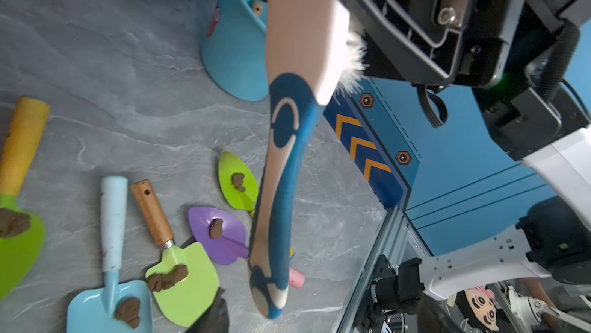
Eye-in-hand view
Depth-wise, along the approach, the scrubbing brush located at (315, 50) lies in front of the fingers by 3.3 centimetres.
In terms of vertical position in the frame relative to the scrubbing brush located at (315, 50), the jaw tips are further down.
